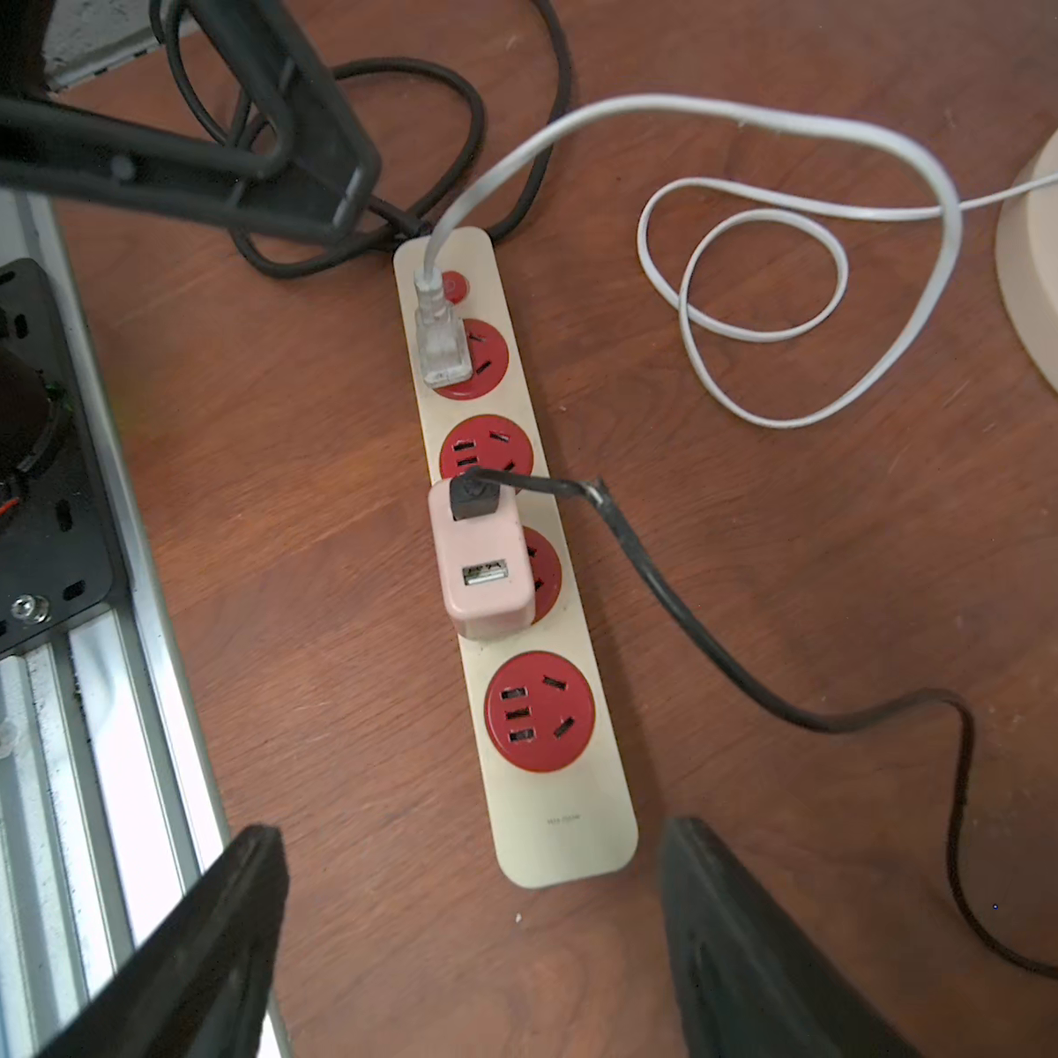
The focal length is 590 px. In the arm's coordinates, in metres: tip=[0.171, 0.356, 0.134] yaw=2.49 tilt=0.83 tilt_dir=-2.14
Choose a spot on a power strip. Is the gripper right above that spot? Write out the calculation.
Power strip: at (566, 828)
Spot straight below the gripper: (509, 809)
Error right in the picture ≈ 0.017 m
Error up in the picture ≈ -0.004 m
Picture right, in the arm's axes = (cos(yaw), sin(yaw)) = (cos(2.49), sin(2.49)) = (-0.795, 0.606)
Picture up, in the arm's axes = (-sin(yaw), cos(yaw)) = (-0.606, -0.795)
Move = error right × picture right + error up × picture up = 0.017 × (-0.795, 0.606) + (-0.004) × (-0.606, -0.795) = (-0.011, 0.013) m
Target = tip + move = (0.171, 0.356) + (-0.011, 0.013) = (0.160, 0.369) m
Length of the move = √((-0.011)² + 0.013²) = 0.017 m
Lined up (within 0.02 m)? 0.017 < 0.02, so yes
